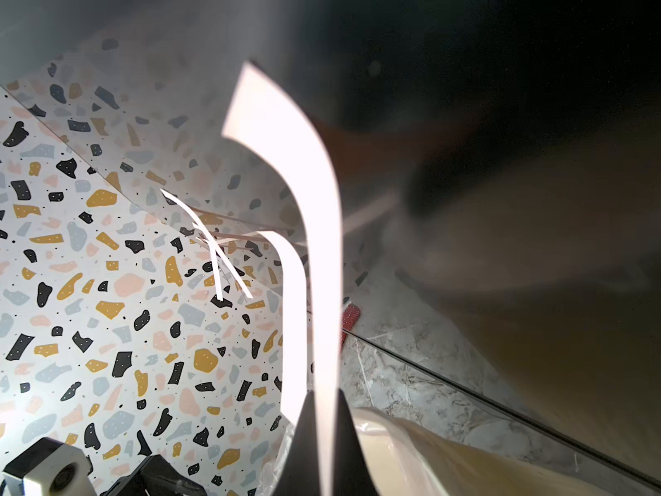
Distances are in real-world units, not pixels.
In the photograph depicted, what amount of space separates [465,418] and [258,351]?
1.869 ft

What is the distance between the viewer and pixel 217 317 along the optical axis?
76.8cm

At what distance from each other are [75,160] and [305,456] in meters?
0.885

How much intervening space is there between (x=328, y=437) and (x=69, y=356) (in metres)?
0.828

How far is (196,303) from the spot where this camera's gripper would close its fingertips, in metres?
0.752

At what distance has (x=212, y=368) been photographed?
751 mm

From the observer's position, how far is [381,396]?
0.573m

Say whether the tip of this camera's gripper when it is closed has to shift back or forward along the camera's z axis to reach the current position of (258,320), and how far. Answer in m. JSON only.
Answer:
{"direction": "forward", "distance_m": 0.722}

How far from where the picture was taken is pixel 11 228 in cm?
59.8

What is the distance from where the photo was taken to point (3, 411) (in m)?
0.566

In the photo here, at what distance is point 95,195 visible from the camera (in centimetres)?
67.0

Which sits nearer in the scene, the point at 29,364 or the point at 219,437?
the point at 29,364

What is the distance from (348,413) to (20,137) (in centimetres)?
93.3

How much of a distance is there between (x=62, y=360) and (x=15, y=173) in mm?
404

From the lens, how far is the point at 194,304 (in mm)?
746

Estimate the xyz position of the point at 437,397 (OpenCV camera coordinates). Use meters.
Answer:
(0.181, 0.234, 0.472)

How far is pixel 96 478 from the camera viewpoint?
62.3cm

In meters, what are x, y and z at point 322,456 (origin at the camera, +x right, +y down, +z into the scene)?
(-0.002, 0.054, 0.078)

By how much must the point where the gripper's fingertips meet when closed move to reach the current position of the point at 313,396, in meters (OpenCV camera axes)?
(-0.004, -0.006, -0.008)

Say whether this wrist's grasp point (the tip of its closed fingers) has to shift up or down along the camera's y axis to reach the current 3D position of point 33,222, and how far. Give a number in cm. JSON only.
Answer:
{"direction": "up", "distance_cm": 10.4}

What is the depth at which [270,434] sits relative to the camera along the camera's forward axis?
0.803 metres

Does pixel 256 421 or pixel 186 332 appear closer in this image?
pixel 186 332

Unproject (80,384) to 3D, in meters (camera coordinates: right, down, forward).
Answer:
(-0.572, 0.291, 0.626)

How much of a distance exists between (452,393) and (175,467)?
698 millimetres
